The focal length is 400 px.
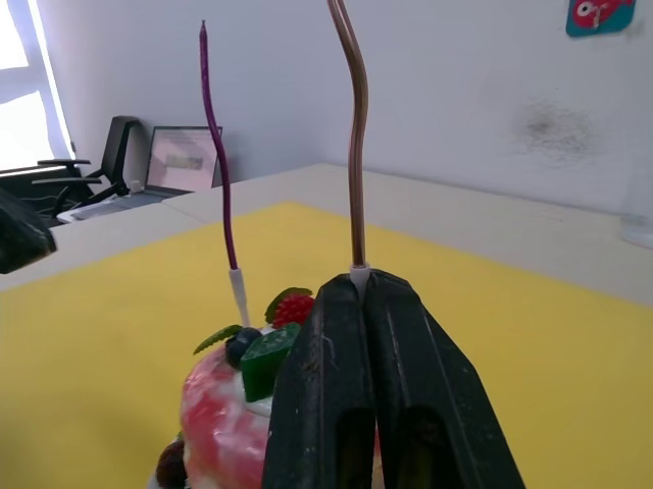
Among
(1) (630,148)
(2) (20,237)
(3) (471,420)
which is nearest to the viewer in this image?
(3) (471,420)

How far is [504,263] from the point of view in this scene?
1.419 feet

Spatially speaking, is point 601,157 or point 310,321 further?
point 601,157

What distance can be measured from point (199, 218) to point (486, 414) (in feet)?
1.942

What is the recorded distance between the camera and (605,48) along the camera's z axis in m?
0.527

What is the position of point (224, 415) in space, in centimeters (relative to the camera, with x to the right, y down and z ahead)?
(-3.2, 5.3, 13.0)

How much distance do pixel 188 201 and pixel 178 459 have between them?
23.10 inches

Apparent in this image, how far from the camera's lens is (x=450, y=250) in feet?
1.418

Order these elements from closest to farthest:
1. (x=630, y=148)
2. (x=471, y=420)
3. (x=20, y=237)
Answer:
(x=471, y=420)
(x=20, y=237)
(x=630, y=148)

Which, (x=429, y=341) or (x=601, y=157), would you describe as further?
(x=601, y=157)

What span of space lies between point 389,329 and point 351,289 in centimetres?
1.5

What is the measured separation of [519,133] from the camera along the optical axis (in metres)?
0.633

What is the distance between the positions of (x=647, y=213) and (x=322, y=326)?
1.840 feet

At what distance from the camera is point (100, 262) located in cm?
42.6

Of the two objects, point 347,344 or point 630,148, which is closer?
point 347,344

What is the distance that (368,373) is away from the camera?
6.3 cm

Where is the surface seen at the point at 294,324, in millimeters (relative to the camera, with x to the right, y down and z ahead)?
(-11, 26, 141)

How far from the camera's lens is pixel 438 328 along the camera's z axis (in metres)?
0.074

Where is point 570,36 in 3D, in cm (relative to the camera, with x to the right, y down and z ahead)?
(34.5, -30.1, 55.0)

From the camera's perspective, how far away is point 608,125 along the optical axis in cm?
54.7

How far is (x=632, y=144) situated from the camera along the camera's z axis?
0.535 meters

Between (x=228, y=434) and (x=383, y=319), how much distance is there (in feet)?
0.257

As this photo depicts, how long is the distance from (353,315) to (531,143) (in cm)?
66.3
